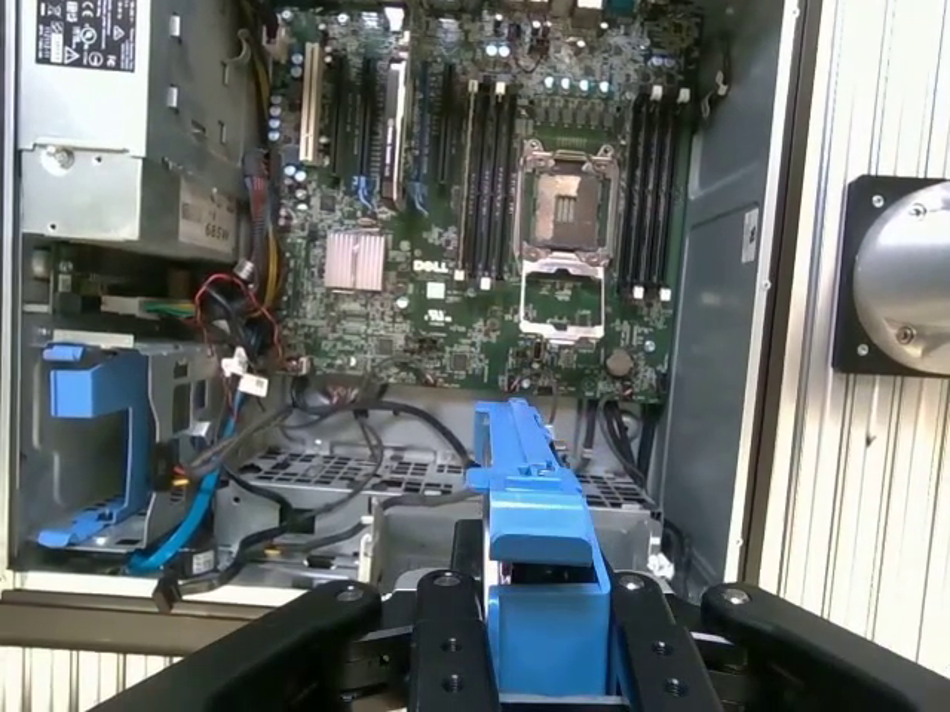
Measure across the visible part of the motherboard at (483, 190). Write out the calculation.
True span: about 30.6 cm
Endpoints: (281, 177), (682, 204)
Span in the image = sqrt((682 - 281)^2 + (204 - 177)^2) = 402 px
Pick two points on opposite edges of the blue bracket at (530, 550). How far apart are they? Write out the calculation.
True span: about 2.0 cm
Endpoints: (488, 556), (595, 541)
Span in the image = sqrt((595 - 488)^2 + (556 - 541)^2) = 108 px
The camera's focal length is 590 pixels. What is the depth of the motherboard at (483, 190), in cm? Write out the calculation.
Depth = focal length * true span / span in the image = 590 * 30.6 / 402 = 44.9 cm
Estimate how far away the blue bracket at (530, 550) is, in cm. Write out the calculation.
Depth = focal length * true span / span in the image = 590 * 2.0 / 108 = 10.9 cm
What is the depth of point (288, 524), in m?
0.379
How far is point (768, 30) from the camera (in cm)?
33.1
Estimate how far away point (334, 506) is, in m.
0.384
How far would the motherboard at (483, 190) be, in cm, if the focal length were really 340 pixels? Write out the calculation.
Depth = focal length * true span / span in the image = 340 * 30.6 / 402 = 25.9 cm
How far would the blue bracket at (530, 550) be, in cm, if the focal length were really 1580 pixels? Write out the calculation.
Depth = focal length * true span / span in the image = 1580 * 2.0 / 108 = 29.3 cm
